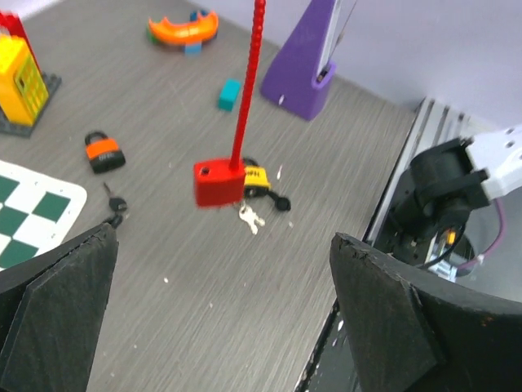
Would a move to the left bring the gripper in line with the key located at <248, 216>? Return a boolean. Answer: false
Is the key located at <248, 216> still farther away than 10 cm along the line the tool tip is pointing? Return a boolean. Answer: true
